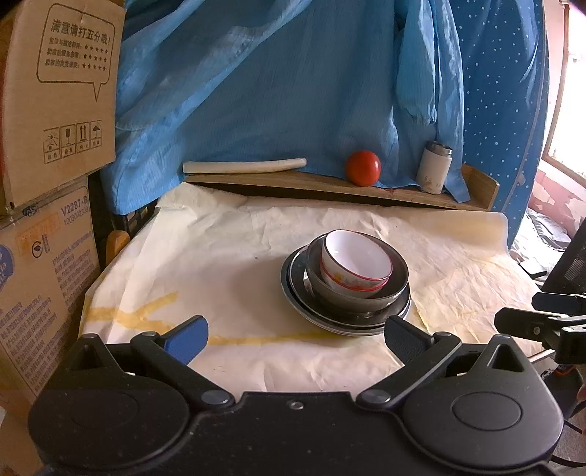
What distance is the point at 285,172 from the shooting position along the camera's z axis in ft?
1.771

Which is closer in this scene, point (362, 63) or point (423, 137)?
point (362, 63)

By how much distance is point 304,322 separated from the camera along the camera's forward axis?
0.312m

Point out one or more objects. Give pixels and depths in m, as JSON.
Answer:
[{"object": "grey metal bowl", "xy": [397, 290], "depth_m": 0.302}, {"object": "paper-covered table", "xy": [205, 264], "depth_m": 0.384}]

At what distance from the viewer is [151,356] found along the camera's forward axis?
0.248 feet

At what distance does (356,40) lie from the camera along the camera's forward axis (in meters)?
0.393

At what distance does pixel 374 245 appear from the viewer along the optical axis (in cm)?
34.7

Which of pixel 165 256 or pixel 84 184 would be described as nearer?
pixel 84 184

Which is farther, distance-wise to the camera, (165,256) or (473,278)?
(473,278)

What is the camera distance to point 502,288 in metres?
0.406

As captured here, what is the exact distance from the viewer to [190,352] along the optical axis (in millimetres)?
111

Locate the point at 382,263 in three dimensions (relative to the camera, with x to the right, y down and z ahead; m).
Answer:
(0.105, 0.014, 0.316)

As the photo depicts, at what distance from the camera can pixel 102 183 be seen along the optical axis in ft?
1.018

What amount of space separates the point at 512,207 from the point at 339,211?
21.32 inches

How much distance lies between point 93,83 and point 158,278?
0.856 ft

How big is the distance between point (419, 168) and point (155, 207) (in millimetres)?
561

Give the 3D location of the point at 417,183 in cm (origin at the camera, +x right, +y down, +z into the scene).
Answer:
(28.0, -15.5, 56.3)

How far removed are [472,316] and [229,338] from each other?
355 millimetres
